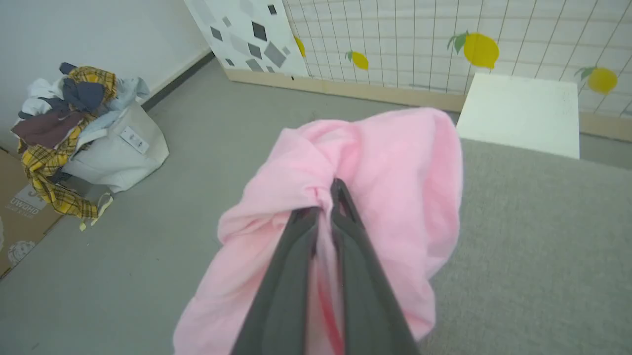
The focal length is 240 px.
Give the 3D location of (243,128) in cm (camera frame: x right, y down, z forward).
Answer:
(-30.3, -17.0, 103.3)

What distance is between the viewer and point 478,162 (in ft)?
0.779

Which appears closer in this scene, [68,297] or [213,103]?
[68,297]

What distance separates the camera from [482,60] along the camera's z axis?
595mm

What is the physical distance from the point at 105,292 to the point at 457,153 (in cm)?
100.3

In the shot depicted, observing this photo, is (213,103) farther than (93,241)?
Yes

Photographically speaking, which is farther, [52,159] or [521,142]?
[52,159]

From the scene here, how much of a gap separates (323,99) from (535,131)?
0.691m

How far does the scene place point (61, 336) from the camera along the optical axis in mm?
653

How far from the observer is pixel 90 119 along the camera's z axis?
787 millimetres

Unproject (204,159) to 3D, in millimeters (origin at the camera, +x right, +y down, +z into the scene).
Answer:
(-446, -33, 976)

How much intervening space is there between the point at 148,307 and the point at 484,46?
1.107m

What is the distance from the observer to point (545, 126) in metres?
0.473

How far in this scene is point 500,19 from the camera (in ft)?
1.680

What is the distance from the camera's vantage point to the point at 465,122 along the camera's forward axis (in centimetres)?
54.2

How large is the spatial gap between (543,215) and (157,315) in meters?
0.825

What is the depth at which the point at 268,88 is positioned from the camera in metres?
1.176

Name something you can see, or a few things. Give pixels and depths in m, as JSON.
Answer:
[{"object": "grey cloth-covered table", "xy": [542, 236], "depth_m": 0.176}, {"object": "grey floor", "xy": [197, 148], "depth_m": 1.045}]
